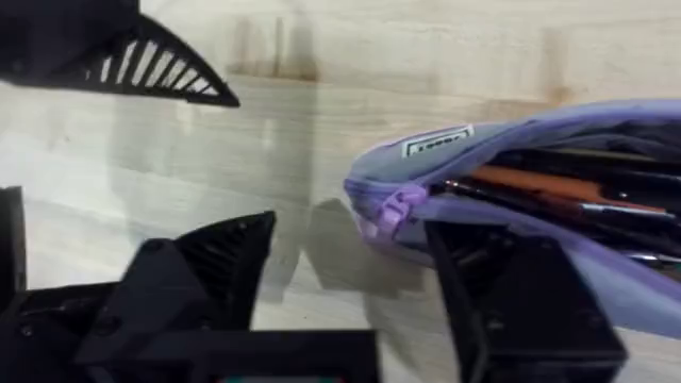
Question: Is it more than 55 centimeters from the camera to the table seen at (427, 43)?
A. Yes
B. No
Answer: B.

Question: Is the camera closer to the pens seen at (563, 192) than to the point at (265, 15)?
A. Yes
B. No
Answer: A.

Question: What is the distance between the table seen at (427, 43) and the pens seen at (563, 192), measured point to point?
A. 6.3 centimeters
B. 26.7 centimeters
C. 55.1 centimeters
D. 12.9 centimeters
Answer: D.

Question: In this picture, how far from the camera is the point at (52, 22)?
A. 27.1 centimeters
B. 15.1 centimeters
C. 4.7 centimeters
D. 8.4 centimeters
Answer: B.

